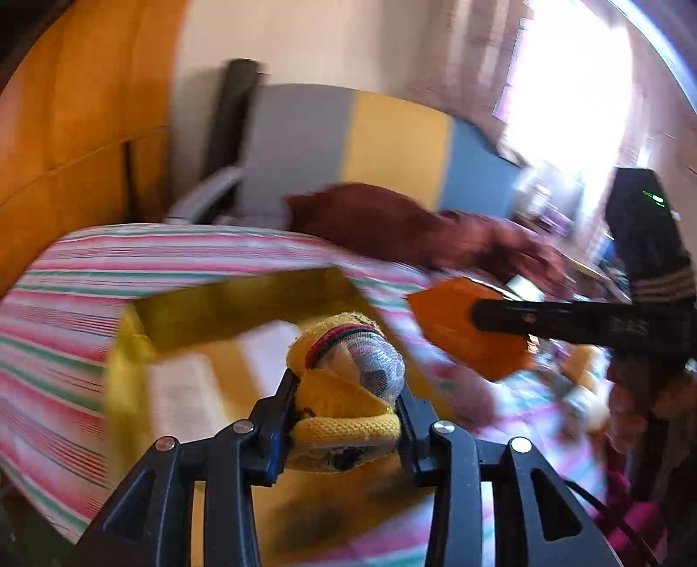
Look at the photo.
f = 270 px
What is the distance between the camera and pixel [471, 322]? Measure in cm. 15.5 centimeters
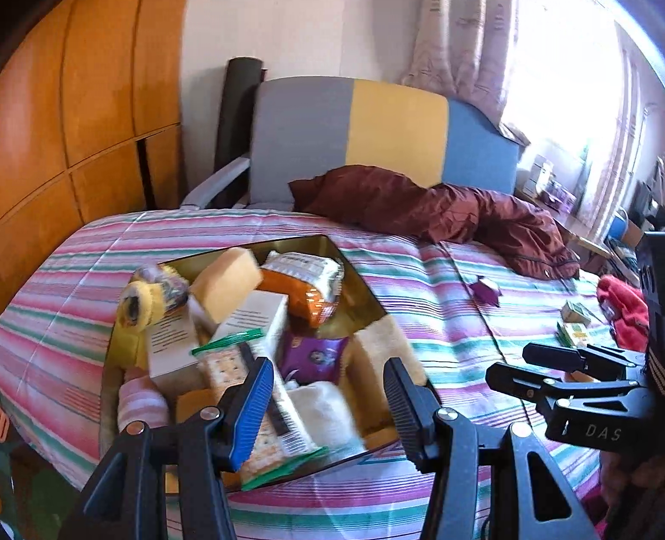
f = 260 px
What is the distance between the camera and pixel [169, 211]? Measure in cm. 53.6 centimeters
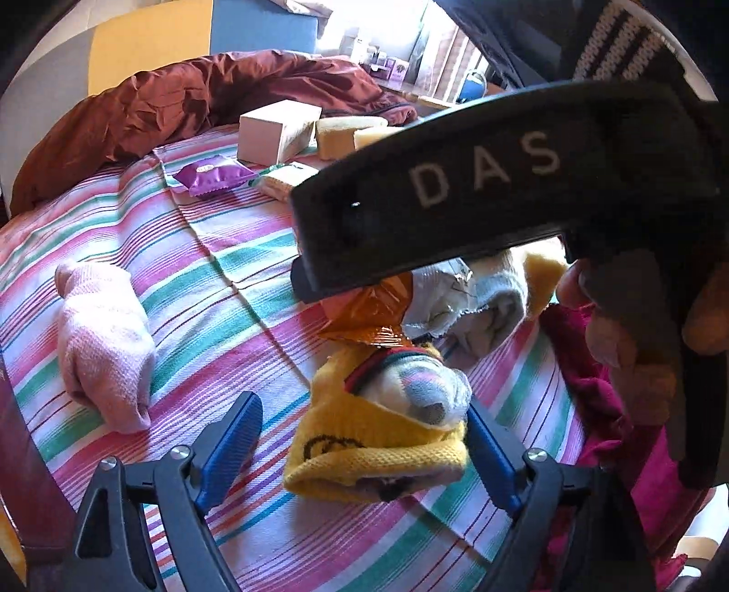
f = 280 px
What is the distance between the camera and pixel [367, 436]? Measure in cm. 8.1 centimeters
